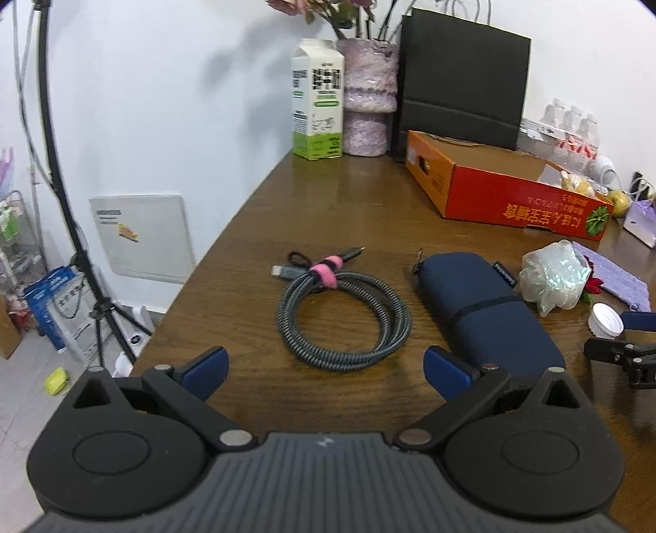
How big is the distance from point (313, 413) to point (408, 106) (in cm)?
55.6

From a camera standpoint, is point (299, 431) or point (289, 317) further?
point (289, 317)

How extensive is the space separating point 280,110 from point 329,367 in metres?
0.656

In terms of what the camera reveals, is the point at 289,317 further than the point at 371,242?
No

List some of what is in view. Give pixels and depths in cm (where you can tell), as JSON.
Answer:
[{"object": "coiled grey braided cable", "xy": [342, 312]}, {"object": "navy zip pouch", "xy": [484, 312], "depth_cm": 18.7}]

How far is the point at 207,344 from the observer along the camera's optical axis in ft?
0.634

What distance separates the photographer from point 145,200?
0.816m

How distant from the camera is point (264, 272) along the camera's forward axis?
26.3 centimetres

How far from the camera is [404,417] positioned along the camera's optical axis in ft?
0.508

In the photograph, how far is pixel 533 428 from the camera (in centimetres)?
5.3

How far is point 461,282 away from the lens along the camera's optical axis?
0.213 m

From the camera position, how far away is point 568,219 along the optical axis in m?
0.345

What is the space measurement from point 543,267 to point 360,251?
15.8 centimetres

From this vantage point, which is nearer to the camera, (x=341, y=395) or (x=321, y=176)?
(x=341, y=395)

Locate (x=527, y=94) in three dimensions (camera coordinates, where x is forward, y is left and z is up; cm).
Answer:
(52.4, -48.8, 43.3)

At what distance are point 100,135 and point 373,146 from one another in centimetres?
84.1

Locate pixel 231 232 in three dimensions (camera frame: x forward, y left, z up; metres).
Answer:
(0.317, 0.101, 0.044)

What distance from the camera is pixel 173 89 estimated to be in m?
0.623
